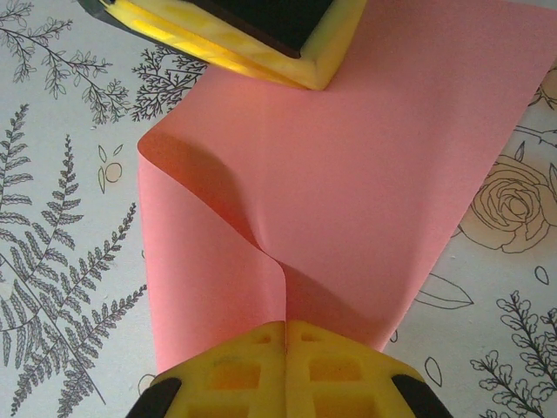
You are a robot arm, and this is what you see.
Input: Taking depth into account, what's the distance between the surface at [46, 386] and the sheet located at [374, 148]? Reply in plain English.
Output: A straight line from the surface at [46, 386] to the sheet located at [374, 148] would be 5.1 inches long.
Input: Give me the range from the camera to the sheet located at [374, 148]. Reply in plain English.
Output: The photo places the sheet located at [374, 148] at a depth of 3.9 inches.
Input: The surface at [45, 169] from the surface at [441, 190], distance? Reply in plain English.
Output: Between the surface at [45, 169] and the surface at [441, 190], the distance is 5.5 inches.
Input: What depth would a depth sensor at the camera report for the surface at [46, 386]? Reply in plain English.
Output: Relative to the camera, the surface at [46, 386] sits at a depth of 4.3 inches.
